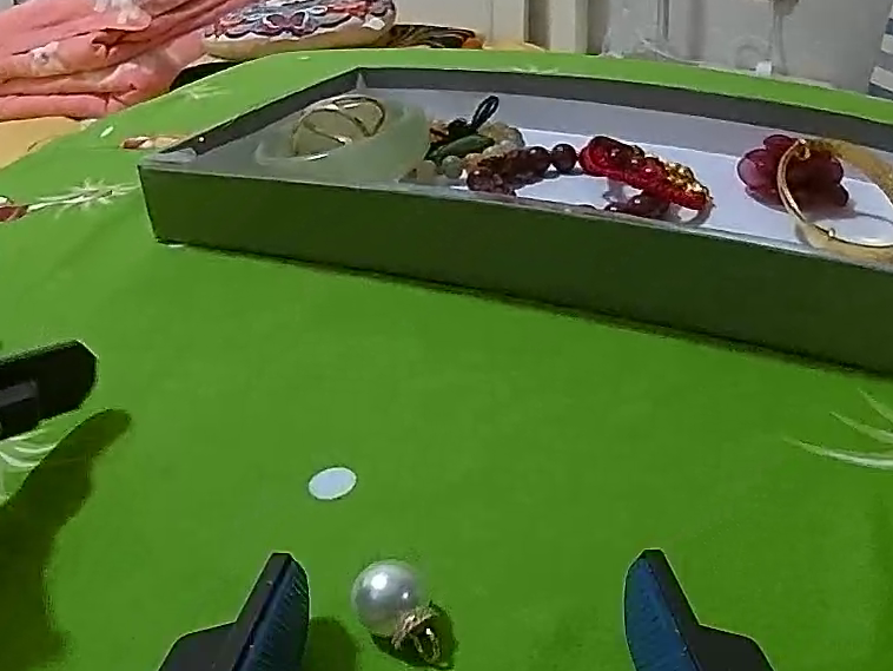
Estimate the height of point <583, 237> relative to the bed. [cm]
2.5 cm.
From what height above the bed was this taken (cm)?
10.9 cm.
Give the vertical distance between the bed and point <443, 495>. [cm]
0.0 cm.
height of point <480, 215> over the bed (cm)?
2.7 cm.
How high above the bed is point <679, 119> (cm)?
1.7 cm.
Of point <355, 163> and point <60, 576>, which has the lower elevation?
Point <60, 576>.
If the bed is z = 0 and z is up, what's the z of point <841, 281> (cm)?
2.6 cm.
